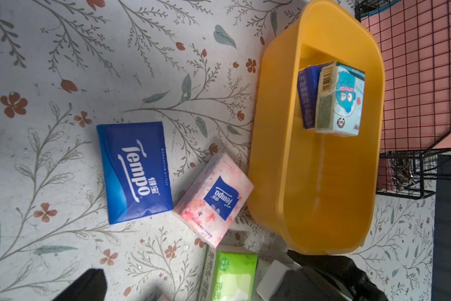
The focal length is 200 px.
Drawing a vertical divider line midway between the pink packet at (211, 203) and the dark blue Tempo packet at (133, 152), which side of it is the pink packet at (211, 203) on, left or right?
Answer: right
Would shifting the dark blue Tempo packet at (133, 152) a little to the right in the picture bring it closer to the pink packet at (211, 203) there?
Answer: yes
Cropping in from just one edge, from which edge, bottom or top, would the pink packet at (211, 203) survive longer than the dark blue Tempo packet at (133, 152)?
Answer: top
